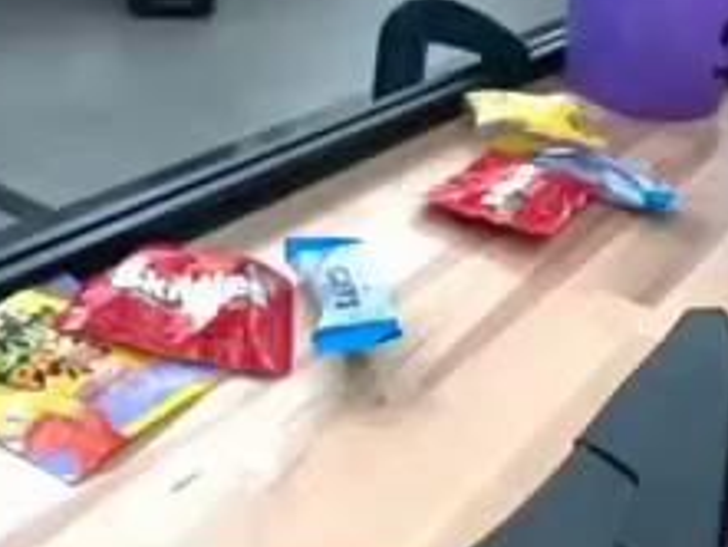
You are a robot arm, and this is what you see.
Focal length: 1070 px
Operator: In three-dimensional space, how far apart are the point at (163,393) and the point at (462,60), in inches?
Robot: Approximately 15.7 in.
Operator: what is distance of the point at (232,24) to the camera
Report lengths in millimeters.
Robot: Close to 3471 mm.
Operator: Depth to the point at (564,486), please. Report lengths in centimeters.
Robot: The camera is 6.9 cm from the point at (564,486).
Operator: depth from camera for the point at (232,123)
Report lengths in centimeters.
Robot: 281.3 cm, roughly.
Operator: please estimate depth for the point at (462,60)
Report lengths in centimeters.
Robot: 72.7 cm or so.
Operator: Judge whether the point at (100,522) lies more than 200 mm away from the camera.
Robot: yes
